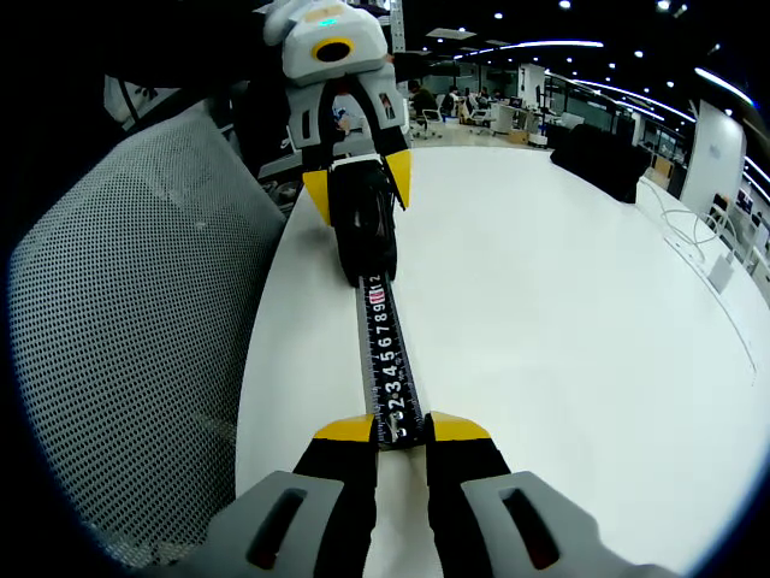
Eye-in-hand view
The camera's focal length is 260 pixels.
the tape measure real width - 0.025 m
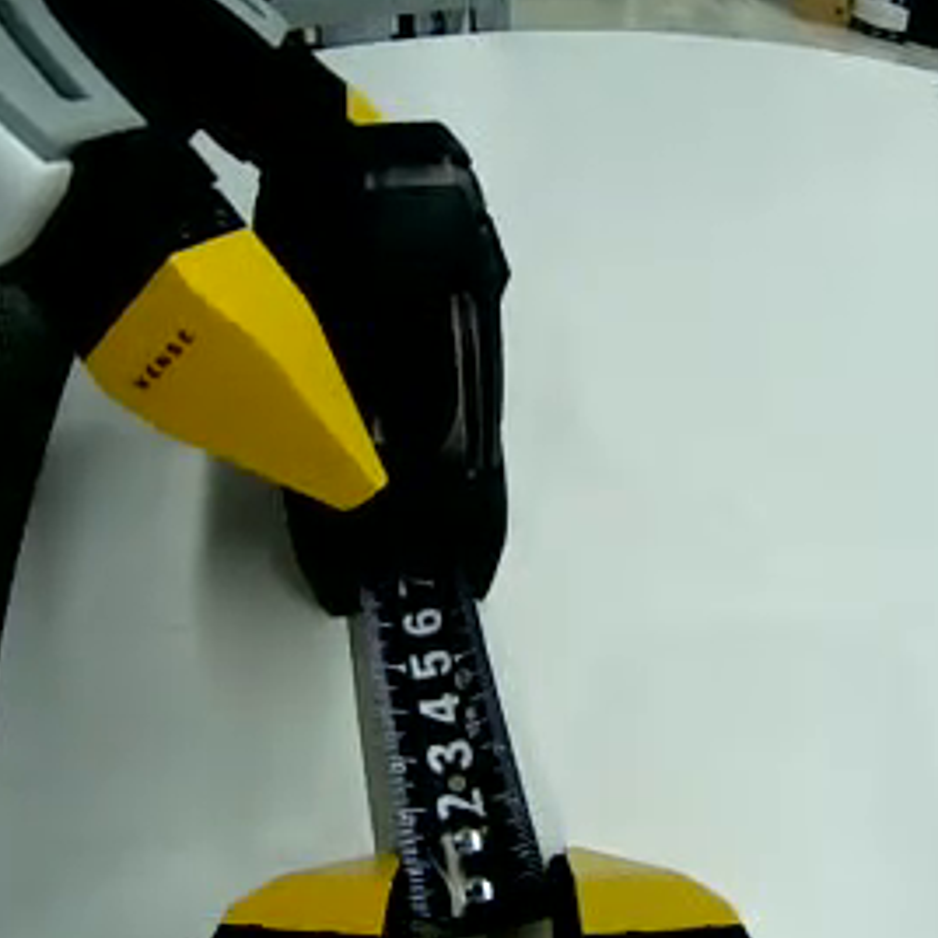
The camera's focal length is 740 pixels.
the black tape measure real width - 0.026 m
